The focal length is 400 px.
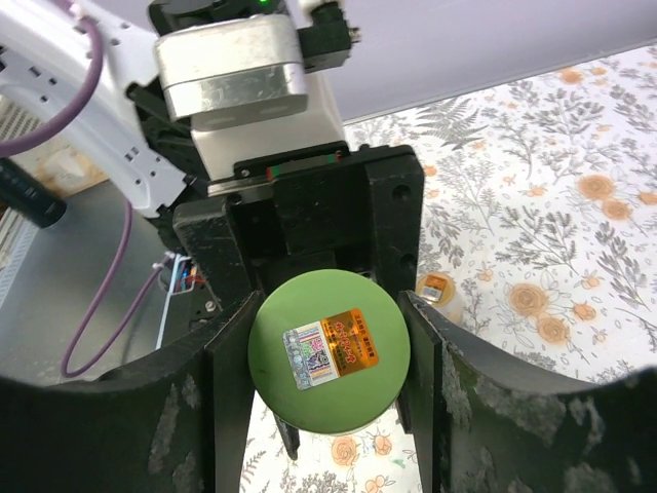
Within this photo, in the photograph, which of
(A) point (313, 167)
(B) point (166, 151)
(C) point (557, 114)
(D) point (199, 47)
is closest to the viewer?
(D) point (199, 47)

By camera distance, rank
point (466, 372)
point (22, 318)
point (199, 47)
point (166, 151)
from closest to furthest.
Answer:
point (466, 372), point (199, 47), point (166, 151), point (22, 318)

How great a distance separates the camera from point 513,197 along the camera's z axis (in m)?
0.522

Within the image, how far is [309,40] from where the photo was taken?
0.122 metres

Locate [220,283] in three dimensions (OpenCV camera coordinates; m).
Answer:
(-0.047, 0.014, 0.170)

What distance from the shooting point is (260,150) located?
0.166m

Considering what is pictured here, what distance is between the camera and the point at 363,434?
16.22 inches

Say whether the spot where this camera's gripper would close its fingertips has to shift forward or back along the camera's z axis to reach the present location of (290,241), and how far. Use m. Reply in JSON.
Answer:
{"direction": "forward", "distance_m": 0.039}

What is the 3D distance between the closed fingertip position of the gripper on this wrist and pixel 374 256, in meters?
0.043

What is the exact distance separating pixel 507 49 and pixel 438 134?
0.697 feet

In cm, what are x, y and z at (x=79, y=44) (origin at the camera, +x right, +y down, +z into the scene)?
(-16.8, -13.6, 26.3)

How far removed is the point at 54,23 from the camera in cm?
26.4

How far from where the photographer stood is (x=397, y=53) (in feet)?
2.216

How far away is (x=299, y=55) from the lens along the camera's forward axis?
11.9 centimetres

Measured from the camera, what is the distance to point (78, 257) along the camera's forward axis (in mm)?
695

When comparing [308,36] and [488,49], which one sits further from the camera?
[488,49]

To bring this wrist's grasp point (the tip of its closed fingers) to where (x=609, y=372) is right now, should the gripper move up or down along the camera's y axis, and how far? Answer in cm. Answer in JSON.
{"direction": "down", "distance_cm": 9.7}

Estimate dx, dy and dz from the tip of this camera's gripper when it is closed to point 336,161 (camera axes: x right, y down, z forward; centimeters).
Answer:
(0.3, -5.6, 1.5)

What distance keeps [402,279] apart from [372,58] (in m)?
0.606

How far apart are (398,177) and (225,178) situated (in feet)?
0.242

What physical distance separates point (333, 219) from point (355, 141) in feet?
1.691

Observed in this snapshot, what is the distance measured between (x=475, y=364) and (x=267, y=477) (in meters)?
0.407

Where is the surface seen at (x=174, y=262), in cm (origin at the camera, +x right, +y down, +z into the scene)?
(-24.8, 1.8, 62.8)

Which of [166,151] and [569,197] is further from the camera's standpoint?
[569,197]

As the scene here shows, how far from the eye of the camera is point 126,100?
0.259 metres

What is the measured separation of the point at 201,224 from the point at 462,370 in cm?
11.1

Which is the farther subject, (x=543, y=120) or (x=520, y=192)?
(x=543, y=120)
